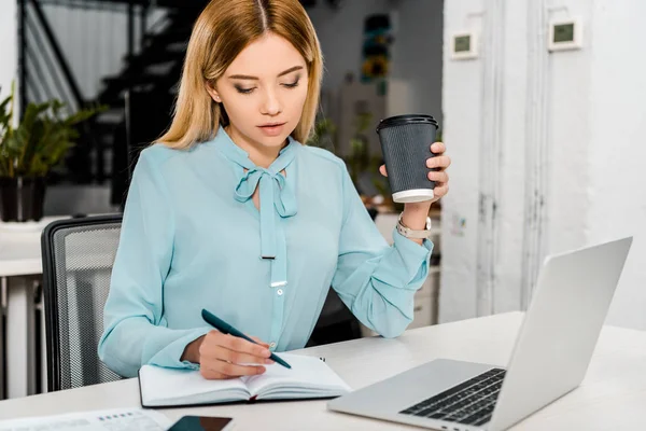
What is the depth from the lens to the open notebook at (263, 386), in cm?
110.8
